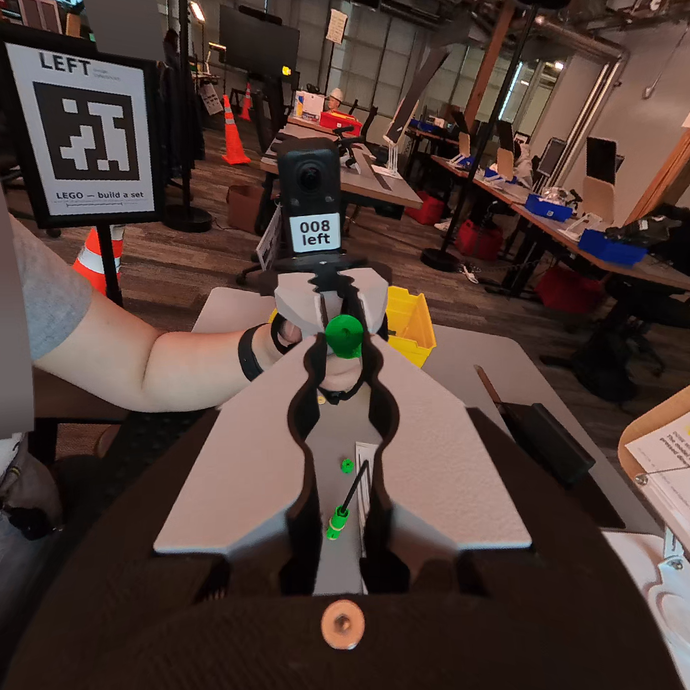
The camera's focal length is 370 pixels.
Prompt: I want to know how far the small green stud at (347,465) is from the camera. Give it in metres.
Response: 0.495

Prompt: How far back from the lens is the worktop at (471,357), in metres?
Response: 0.832

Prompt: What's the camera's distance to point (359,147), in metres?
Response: 2.921

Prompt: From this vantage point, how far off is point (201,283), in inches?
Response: 89.4

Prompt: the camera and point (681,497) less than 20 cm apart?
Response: no

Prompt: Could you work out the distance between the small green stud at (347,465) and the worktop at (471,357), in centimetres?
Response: 46.2

